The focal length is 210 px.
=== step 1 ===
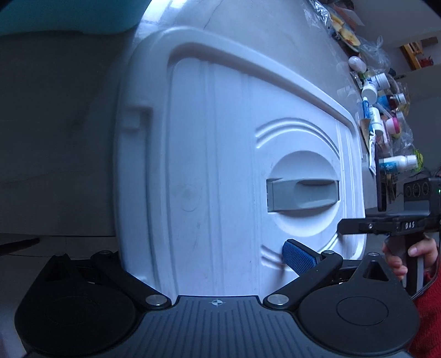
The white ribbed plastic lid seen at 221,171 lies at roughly 13.1 cm from the camera.
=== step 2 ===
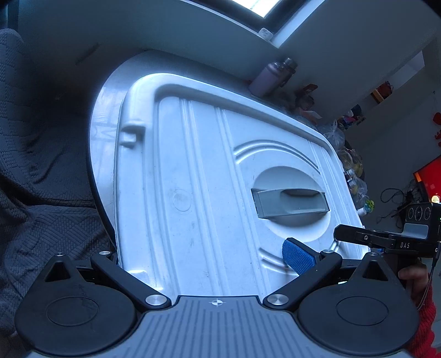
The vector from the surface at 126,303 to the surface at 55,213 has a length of 62.0 cm.
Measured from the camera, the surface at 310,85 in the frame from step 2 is 93.7 cm away.
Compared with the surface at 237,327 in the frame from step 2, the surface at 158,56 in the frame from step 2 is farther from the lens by 57.7 cm.
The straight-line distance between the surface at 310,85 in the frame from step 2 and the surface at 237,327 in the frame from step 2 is 118.0 cm.
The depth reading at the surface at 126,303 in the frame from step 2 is 5.7 cm.
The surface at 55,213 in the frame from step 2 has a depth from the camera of 47.1 cm.
